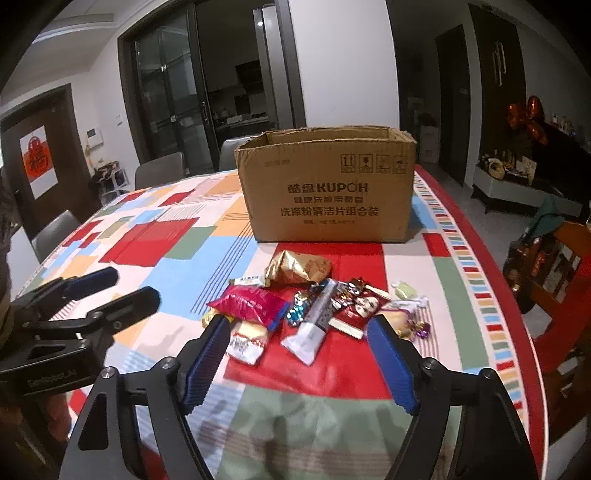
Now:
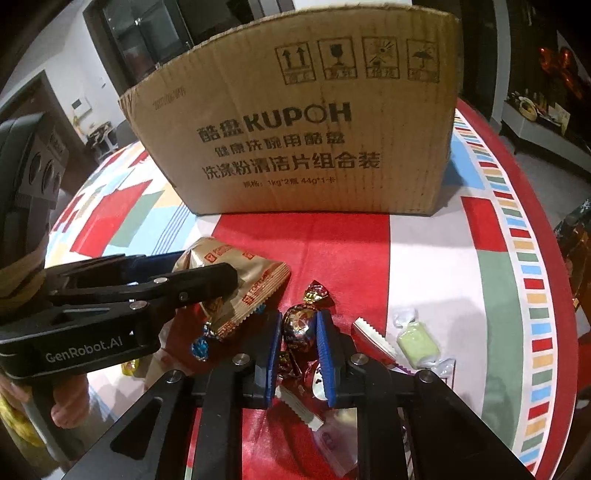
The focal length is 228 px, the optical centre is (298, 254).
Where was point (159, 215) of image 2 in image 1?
[219, 241]
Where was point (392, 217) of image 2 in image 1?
[382, 244]
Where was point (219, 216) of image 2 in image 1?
[277, 243]
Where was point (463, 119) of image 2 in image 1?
[427, 188]
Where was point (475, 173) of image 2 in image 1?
[431, 221]
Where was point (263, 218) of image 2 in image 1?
[309, 245]
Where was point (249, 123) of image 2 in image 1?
[319, 187]
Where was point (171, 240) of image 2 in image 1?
[238, 257]
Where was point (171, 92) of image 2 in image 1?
[280, 160]
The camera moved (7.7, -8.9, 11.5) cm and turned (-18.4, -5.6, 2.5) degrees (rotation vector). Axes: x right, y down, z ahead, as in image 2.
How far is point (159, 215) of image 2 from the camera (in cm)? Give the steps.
Same point in image 1: (219, 241)
Lens distortion: too large to triangulate
Estimated depth: about 25.6 cm
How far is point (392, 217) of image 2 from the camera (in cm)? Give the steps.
Same point in image 1: (382, 244)
Lens distortion: too large to triangulate
Estimated depth: about 17.0 cm
